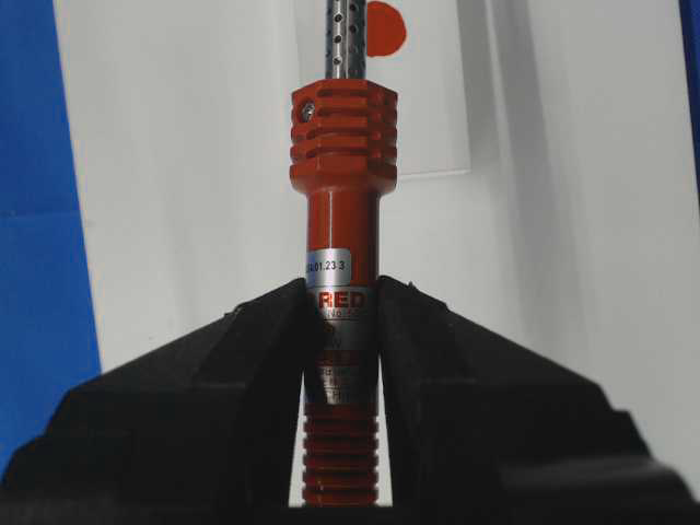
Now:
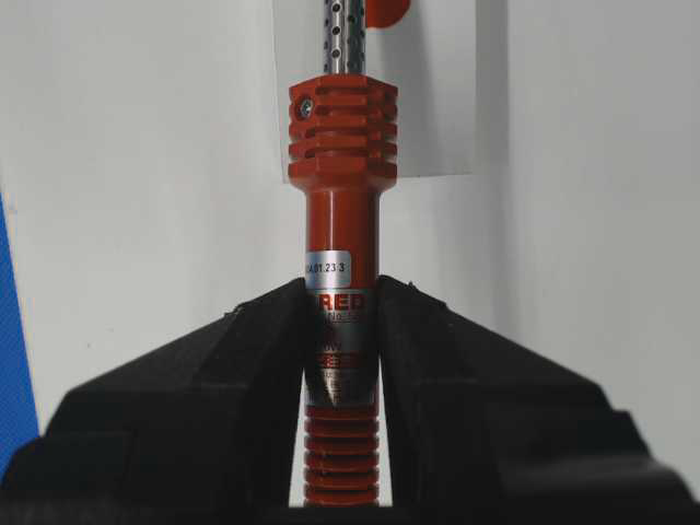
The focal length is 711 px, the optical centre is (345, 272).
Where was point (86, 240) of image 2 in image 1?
[149, 248]
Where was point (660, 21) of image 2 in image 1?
[621, 45]
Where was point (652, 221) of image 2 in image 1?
[635, 212]
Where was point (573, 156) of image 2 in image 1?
[559, 160]
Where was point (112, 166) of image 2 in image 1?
[170, 186]
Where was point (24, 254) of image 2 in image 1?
[97, 263]
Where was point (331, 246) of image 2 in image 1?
moved
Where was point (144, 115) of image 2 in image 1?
[197, 143]
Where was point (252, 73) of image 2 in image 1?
[283, 105]
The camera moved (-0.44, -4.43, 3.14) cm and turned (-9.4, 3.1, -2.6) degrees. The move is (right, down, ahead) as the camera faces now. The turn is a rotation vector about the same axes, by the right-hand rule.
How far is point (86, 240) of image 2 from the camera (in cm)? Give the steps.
Same point in image 1: (149, 248)
Lens distortion: small
Without the rotation = (149, 248) rotated by (9.4, -3.1, 2.6) degrees = (106, 118)
Disparity in y = 118 - 240 = -122 px
Pixels from centre = 118 - 272 = -154 px
Depth = (focal length * move down - pixels from centre * move ahead) / disparity = (711 * (-4.43) - (-154) * 3.14) / (-122) = (-3149.73 - (-483.56)) / (-122) = -2666.17 / (-122) = 21.9 cm
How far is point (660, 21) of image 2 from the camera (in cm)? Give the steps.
Same point in image 1: (621, 45)
Lens distortion: small
Without the rotation = (621, 45) rotated by (9.4, -3.1, 2.6) degrees = (608, -73)
Disparity in y = -73 - 21 = -94 px
Pixels from centre = -73 - 272 = -345 px
Depth = (focal length * move down - pixels from centre * move ahead) / disparity = (711 * (-4.43) - (-345) * 3.14) / (-94) = (-3149.73 - (-1083.3)) / (-94) = -2066.43 / (-94) = 22.0 cm
